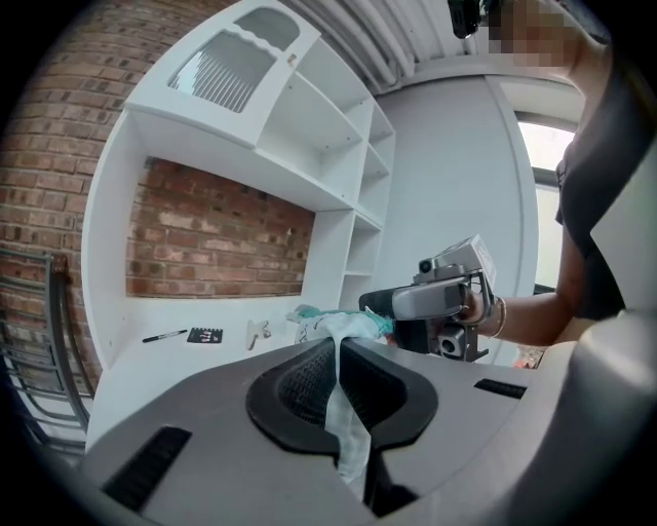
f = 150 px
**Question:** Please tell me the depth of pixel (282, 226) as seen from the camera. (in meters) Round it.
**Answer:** Its depth is about 0.71 m.

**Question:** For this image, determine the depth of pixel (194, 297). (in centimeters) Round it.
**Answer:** The depth is 46 cm.

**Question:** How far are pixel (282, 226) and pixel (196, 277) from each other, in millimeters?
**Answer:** Around 427 mm, point to point.

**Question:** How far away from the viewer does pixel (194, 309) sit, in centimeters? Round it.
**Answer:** Estimated at 40 cm.

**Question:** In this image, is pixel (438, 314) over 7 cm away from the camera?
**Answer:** Yes

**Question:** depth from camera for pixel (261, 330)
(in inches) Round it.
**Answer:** The depth is 18 in.

